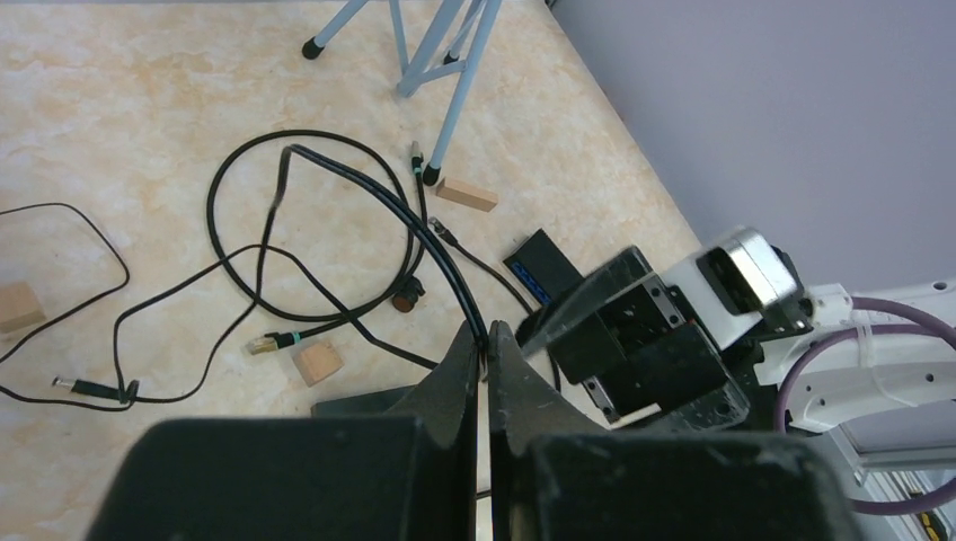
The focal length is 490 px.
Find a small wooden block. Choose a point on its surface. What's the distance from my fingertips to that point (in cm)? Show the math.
Where the fingertips would meet: at (486, 334), depth: about 14.9 cm
Small wooden block: at (317, 360), depth: about 43.3 cm
Forward = object depth - fingertip depth = 43.3 - 14.9 = 28.4 cm
Right of the fingertips: about -15.0 cm
Down from the fingertips: about 6.1 cm
Distance = sqrt(forward^2 + right^2 + down^2) = sqrt(28.4^2 + (-15.0)^2 + 6.1^2) = 32.7 cm
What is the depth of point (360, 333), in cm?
49.2
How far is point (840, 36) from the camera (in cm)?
67.6
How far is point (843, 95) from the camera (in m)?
0.696
